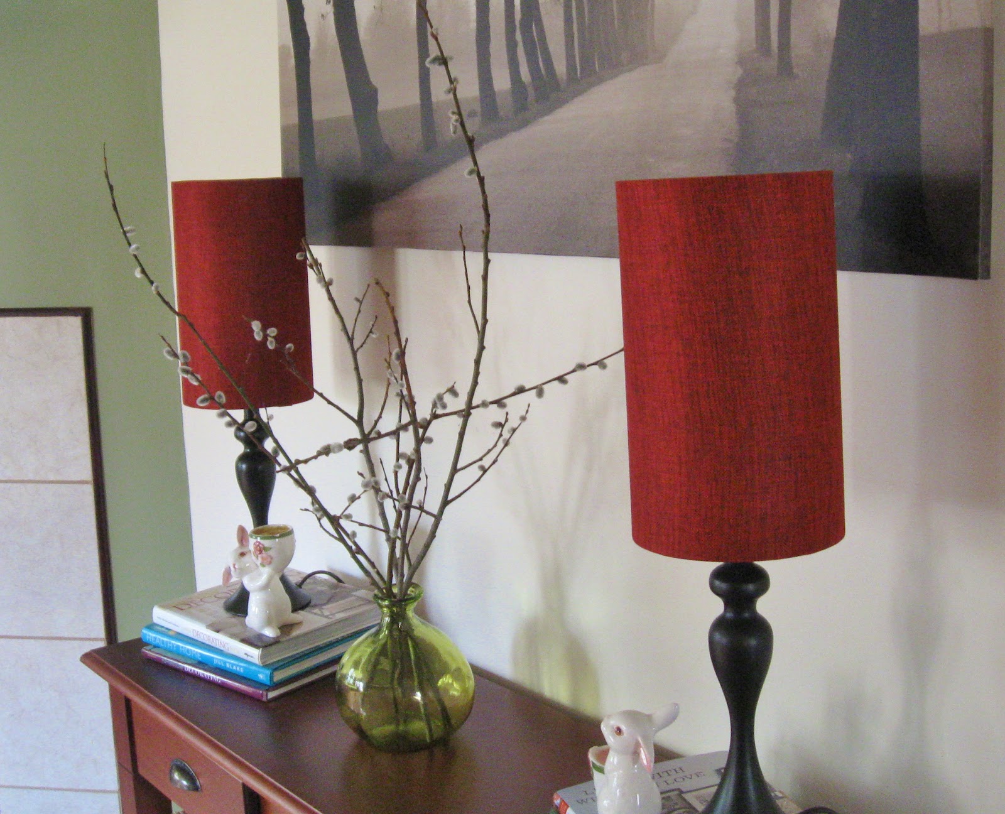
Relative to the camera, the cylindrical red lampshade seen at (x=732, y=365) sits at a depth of 137.7cm.
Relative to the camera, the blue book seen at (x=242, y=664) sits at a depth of 191.2cm.
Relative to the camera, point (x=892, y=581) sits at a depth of 156.5cm.
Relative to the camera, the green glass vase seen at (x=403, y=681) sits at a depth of 175.9cm.
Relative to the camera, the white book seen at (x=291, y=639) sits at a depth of 192.6cm.
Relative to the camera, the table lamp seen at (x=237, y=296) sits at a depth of 194.8cm.
